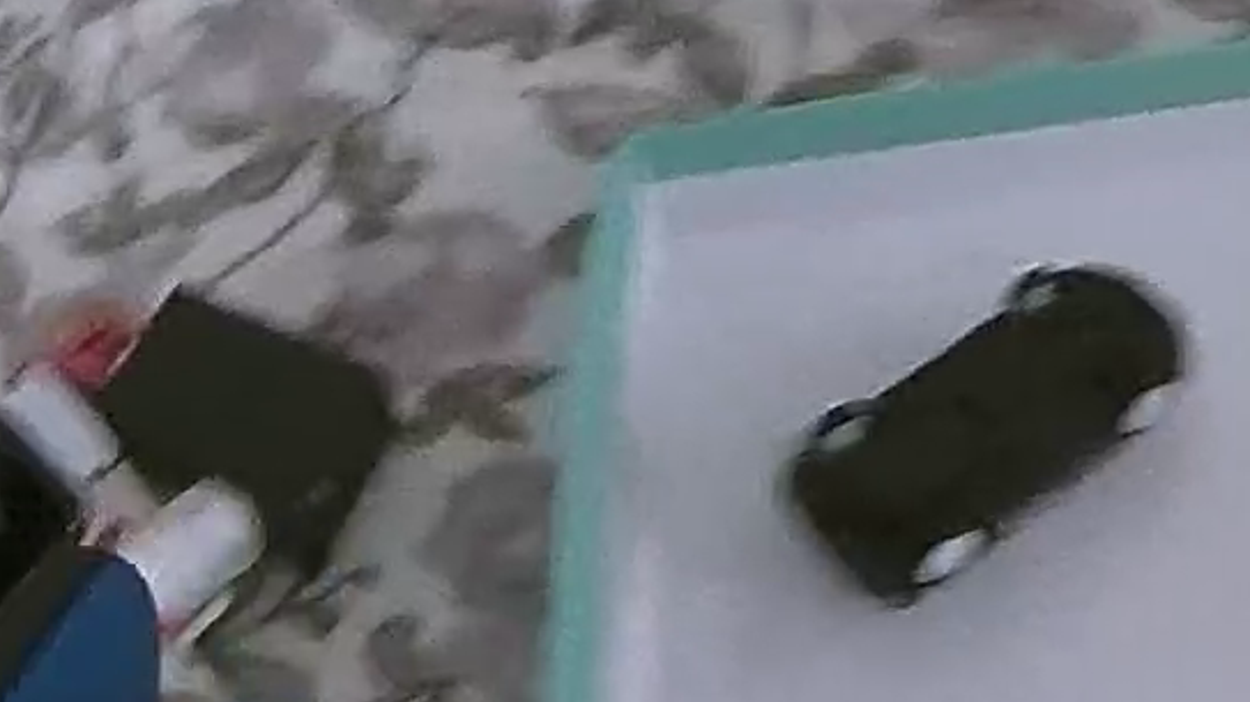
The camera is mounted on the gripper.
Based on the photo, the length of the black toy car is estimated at 7.2 cm.
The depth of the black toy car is 22.8 cm.
